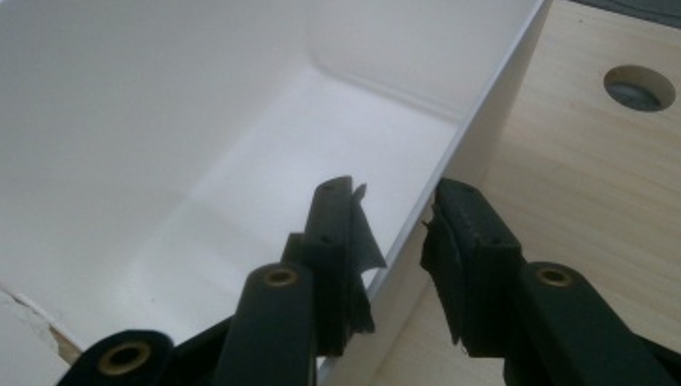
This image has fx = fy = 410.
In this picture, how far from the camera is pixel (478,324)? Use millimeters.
approximately 74 mm
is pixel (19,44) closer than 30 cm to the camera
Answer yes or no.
yes
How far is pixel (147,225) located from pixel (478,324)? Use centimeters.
approximately 23.9 cm
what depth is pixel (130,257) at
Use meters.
approximately 0.255 m
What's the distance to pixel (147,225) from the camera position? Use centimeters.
approximately 26.3 cm
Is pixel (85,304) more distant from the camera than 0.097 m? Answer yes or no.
yes
